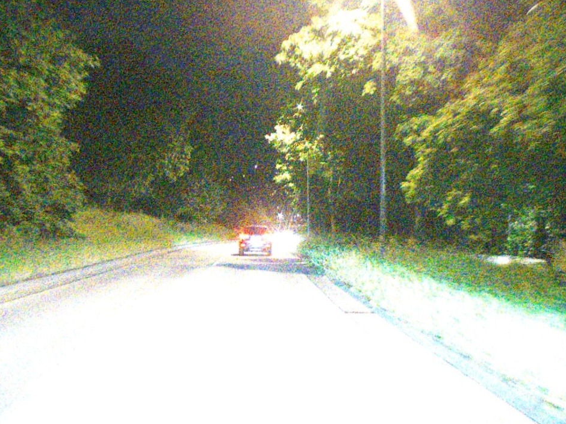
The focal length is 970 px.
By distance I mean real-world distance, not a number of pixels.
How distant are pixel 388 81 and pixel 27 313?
1549cm

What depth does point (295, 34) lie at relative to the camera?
27692 millimetres

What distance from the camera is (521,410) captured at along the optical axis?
27.0 ft

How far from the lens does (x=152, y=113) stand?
54005 mm

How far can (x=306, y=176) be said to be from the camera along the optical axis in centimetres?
7089

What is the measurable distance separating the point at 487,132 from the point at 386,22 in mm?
12299

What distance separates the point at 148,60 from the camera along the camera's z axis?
55815 millimetres

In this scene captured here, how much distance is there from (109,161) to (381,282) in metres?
35.7

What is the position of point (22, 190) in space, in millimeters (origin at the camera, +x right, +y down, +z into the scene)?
(-7728, -597, 28756)

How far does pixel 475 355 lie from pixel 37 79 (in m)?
16.6

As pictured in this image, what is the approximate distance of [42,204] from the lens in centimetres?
2884

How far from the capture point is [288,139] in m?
54.5

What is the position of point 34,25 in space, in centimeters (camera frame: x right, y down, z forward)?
(-603, -430, 2354)

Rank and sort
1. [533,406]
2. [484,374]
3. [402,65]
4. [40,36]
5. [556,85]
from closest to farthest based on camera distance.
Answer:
[533,406]
[484,374]
[556,85]
[40,36]
[402,65]

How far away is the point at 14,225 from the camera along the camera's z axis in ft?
91.9

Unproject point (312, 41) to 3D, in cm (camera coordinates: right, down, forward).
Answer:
(86, -479, 2881)

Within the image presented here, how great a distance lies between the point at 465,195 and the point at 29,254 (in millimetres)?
12225

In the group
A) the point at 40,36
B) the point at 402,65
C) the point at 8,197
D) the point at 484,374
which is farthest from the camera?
the point at 8,197

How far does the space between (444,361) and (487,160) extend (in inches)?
136

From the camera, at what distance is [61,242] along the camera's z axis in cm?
2847

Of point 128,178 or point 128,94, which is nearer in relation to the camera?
point 128,94

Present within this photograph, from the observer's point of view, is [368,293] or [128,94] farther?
[128,94]

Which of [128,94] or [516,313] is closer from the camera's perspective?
[516,313]
